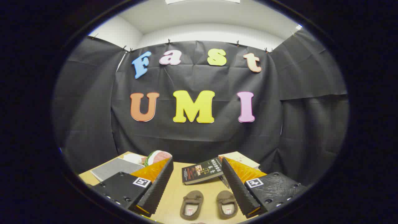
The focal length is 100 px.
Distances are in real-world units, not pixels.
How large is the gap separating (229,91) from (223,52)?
509 mm

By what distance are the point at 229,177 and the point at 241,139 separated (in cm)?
83.5

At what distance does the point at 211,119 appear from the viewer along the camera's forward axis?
849mm

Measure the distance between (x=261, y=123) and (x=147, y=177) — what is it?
3.243 ft

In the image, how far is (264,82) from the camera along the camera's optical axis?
2.731 ft

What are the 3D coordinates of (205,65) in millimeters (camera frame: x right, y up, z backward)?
(30, 528, -849)

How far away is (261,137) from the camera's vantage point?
0.830 m

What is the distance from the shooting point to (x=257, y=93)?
0.834 meters

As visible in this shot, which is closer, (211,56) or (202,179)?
(202,179)

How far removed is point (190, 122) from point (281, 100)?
3.176 ft

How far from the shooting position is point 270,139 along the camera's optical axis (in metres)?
0.809

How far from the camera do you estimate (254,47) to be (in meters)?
0.825

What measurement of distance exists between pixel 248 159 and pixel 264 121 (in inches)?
19.81

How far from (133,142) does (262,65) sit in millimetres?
1693

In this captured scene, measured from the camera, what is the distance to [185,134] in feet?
2.769

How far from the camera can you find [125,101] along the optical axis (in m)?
0.837

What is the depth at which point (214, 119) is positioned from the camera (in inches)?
33.46

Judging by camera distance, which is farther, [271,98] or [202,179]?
[271,98]

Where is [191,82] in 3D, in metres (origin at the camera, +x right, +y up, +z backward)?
(-0.096, 0.308, -0.846)

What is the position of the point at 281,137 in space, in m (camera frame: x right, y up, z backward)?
(0.836, -0.284, -0.764)
